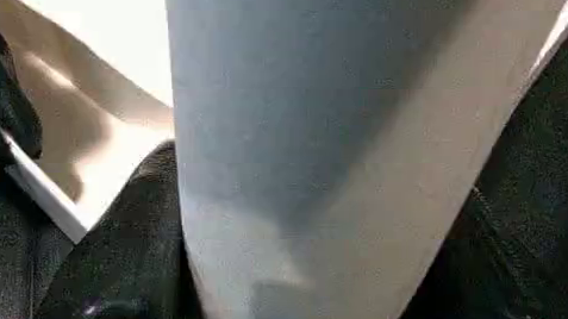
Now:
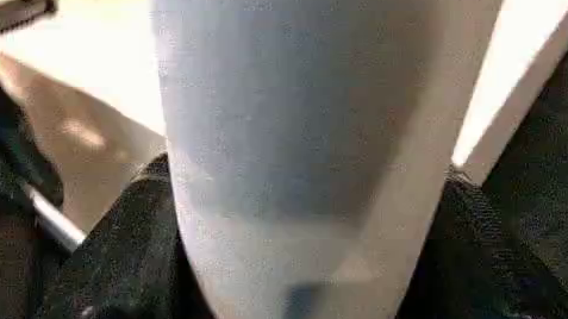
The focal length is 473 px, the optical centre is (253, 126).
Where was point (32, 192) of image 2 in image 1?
[8, 138]
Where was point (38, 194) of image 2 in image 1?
[15, 142]
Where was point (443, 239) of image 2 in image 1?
on the gripper
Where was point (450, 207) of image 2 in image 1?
on the gripper
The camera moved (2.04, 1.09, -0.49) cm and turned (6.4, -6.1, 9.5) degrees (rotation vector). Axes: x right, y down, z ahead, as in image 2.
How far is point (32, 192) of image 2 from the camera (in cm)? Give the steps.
Same point in image 1: (8, 138)
Lens distortion: small
Corrected for the turn = (8, 138) rotated by (-6.4, 6.1, -9.5) degrees = (75, 224)
Shift in x = 75 - 32 = 43 px
Pixels from centre = 75 - 253 = -178 px
Depth = (focal length × move right - pixels from centre × move ahead) / shift = (473 × 2.04 - (-178) × (-0.49)) / 43 = (964.92 - 87.22) / 43 = 877.7 / 43 = 20.4 cm
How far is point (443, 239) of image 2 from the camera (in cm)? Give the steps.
Same point in image 1: it moves with the camera, so can't triangulate
Depth ≈ 7.2 cm
